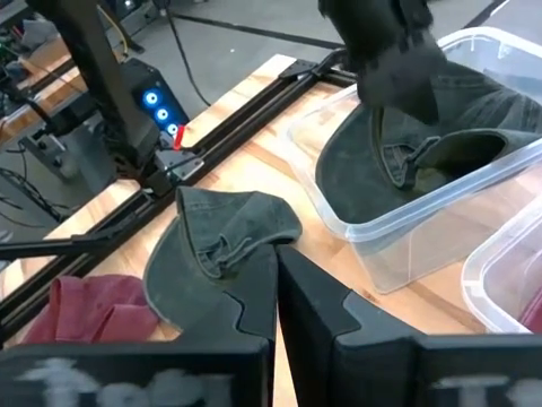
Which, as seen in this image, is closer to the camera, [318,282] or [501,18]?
[318,282]

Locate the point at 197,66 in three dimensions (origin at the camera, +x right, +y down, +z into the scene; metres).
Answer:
(-0.660, -1.217, 3.208)

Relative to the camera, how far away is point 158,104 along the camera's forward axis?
7.031ft

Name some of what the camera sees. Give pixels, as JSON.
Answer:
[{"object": "dark green hat", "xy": [453, 124]}]

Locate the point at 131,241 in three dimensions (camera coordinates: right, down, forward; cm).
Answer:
(-24.1, 6.5, 61.7)

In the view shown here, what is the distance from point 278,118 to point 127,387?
0.684 meters

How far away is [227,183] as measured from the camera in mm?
625

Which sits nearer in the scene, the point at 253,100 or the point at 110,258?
the point at 110,258

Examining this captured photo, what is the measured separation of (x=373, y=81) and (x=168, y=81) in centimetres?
327.8

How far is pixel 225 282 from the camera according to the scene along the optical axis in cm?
48.1

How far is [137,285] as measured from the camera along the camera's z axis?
1.714 feet

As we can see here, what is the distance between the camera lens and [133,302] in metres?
0.499

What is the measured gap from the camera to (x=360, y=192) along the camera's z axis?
1.415 feet

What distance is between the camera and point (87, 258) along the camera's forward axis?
0.603 metres

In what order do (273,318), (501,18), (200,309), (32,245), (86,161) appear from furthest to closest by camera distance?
(86,161) > (501,18) > (32,245) > (200,309) > (273,318)

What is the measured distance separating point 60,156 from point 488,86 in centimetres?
283.9

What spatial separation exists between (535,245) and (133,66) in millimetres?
2391

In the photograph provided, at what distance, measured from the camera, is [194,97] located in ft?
9.288
